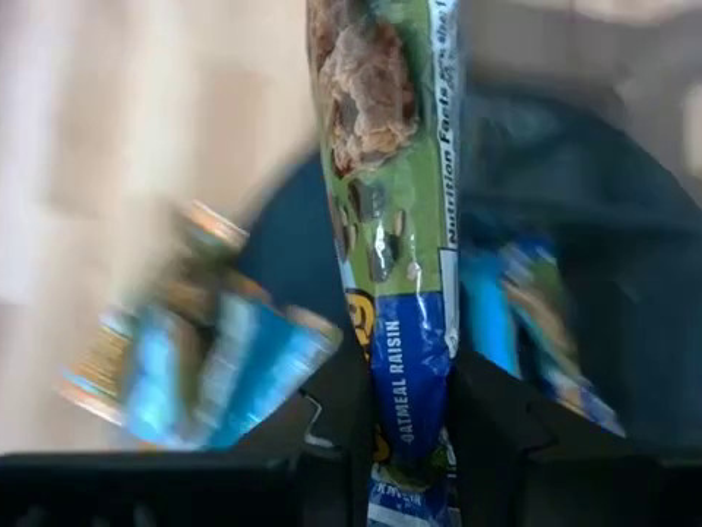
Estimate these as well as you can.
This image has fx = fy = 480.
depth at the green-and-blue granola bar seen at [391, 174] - 8.6 cm
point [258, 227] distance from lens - 30.1 cm
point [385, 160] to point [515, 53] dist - 28.8 cm
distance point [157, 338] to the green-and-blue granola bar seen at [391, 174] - 21.4 cm
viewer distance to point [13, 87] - 29.7 cm
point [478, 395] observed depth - 7.2 cm
